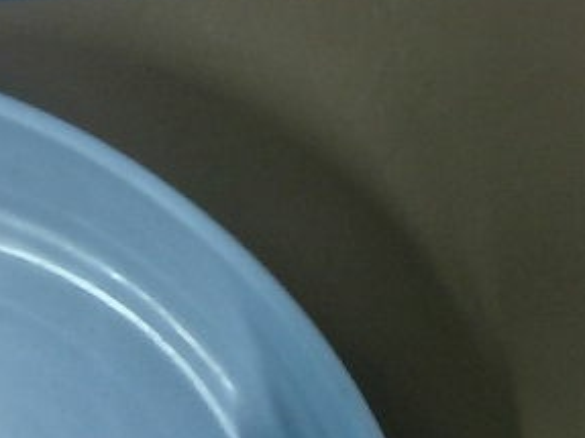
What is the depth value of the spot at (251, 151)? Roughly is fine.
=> The depth is 16 centimetres.
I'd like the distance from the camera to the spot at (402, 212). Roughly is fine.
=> 16 centimetres from the camera.
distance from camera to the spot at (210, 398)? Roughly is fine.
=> The depth is 16 centimetres.
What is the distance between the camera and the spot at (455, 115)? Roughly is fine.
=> Depth: 16 centimetres.
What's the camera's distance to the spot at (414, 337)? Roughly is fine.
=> 16 centimetres from the camera.
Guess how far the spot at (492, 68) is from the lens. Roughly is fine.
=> 15 centimetres from the camera.
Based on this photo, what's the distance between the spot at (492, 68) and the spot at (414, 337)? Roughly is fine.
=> My estimate is 5 centimetres.
